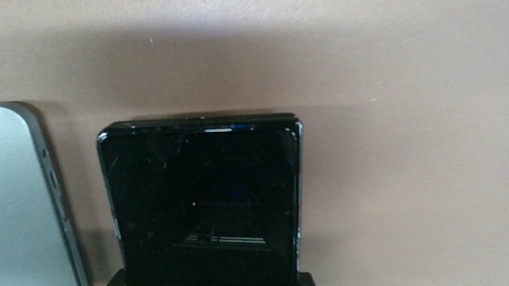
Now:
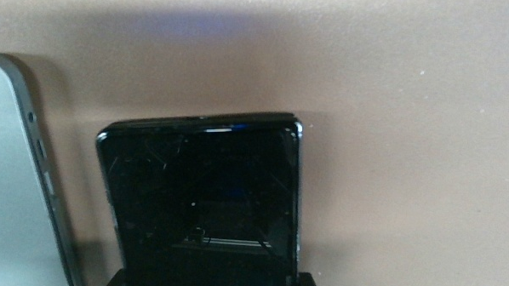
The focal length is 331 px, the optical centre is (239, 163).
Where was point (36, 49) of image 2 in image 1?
[45, 95]
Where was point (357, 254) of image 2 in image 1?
[347, 244]
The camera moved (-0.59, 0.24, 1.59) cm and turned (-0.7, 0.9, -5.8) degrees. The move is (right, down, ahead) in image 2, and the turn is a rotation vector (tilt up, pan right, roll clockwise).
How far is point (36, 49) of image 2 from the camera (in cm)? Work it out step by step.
Same point in image 1: (45, 95)
Lens distortion: small
Without the rotation = (45, 95) rotated by (0.7, -0.9, 5.8) degrees = (46, 70)
Parallax in y = 70 − 49 = 21 px
Pixels from centre = 70 − 163 = -93 px
Depth = (focal length × move down − pixels from centre × move ahead) / parallax = (331 × 0.24 − (-93) × 1.59) / 21 = (79.44 − (-147.87)) / 21 = 227.31 / 21 = 10.8 cm
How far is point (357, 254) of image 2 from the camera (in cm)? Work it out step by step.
Same point in image 1: (347, 244)
Lens distortion: small
Without the rotation = (347, 244) rotated by (0.7, -0.9, 5.8) degrees = (333, 249)
Parallax in x = 333 − 357 = -24 px
Pixels from centre = 333 − 239 = 94 px
Depth = (focal length × move right − pixels from centre × move ahead) / parallax = (331 × (-0.59) − 94 × 1.59) / (-24) = (-195.29 − 149.46) / (-24) = -344.75 / (-24) = 14.4 cm
